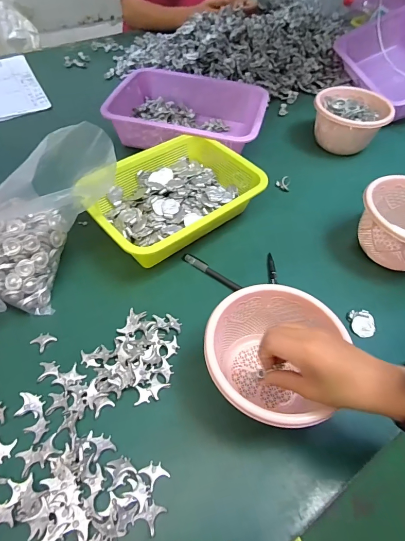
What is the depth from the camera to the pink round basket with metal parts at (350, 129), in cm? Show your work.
Edges: (314, 117), (394, 117)
Actual size across the view ~ 16.6 cm
Apparent size = 394 - 314 = 80 px
Focal length ~ 330 px
Distance from the camera = focal length * actual size / apparent size = 330 * 16.6 / 80 = 68.5 cm
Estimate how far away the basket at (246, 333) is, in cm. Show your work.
Edges: (203, 342), (352, 342)
Actual size across the view ~ 16.7 cm
Apparent size = 352 - 203 = 149 px
Distance from the camera = focal length * actual size / apparent size = 330 * 16.7 / 149 = 37.0 cm
